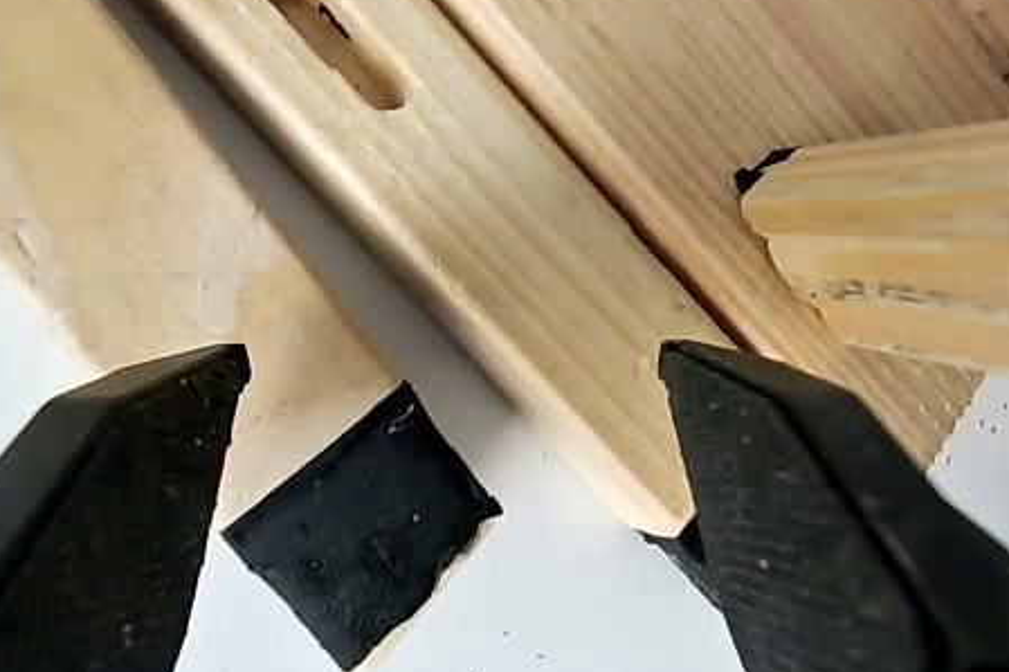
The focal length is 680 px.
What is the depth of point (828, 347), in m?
0.135
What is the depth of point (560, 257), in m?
0.122
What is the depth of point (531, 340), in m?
0.118
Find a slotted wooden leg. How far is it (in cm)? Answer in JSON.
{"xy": [976, 243], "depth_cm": 9.5}
